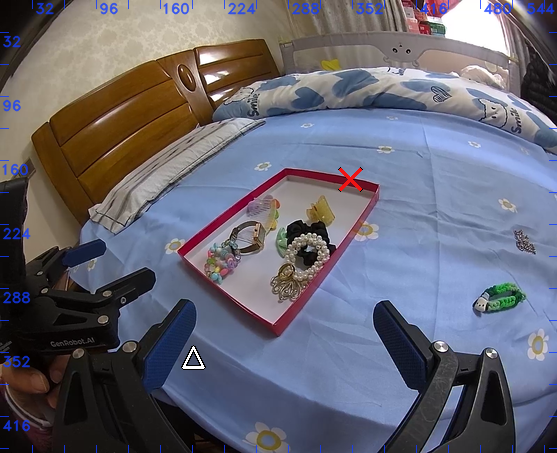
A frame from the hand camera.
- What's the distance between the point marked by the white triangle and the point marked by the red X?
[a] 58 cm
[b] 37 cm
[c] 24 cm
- [b]
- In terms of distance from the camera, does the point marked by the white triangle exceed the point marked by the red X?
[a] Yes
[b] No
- [b]
